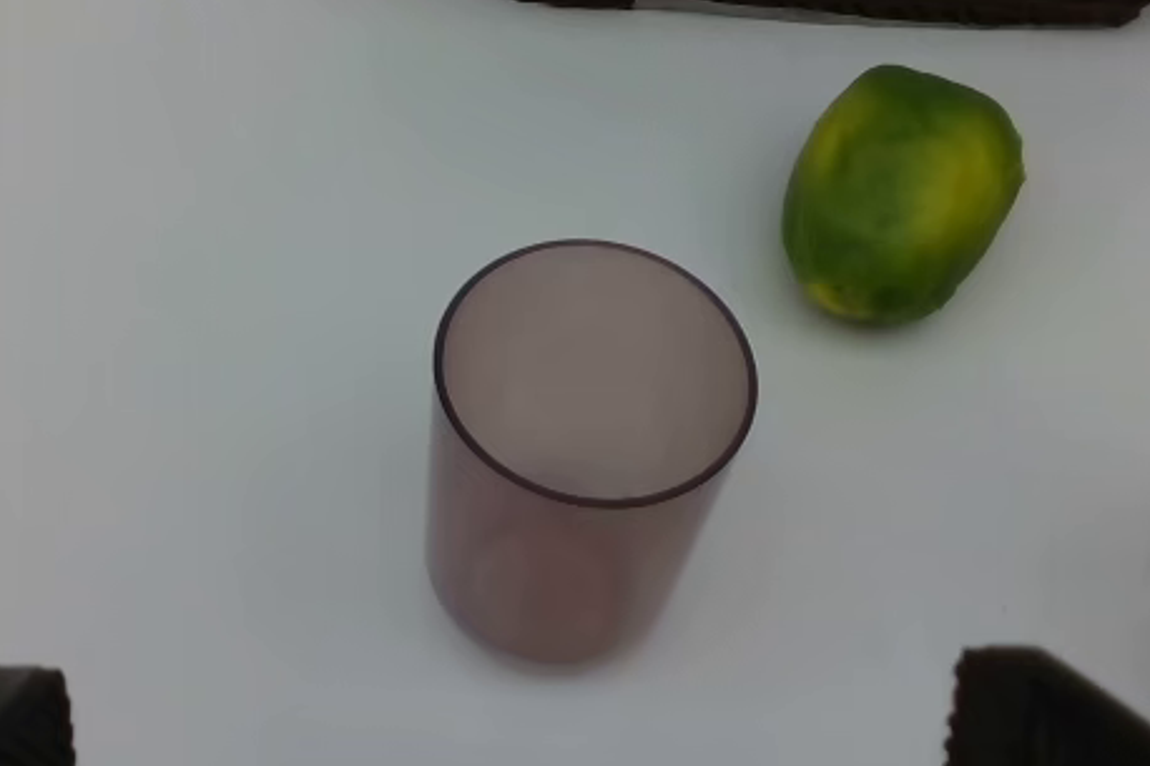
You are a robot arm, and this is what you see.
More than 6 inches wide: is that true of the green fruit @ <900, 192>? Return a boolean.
false
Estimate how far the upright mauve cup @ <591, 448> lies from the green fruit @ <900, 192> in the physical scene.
They're about 4.8 inches apart.
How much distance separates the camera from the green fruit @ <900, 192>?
Close to 16.9 inches.
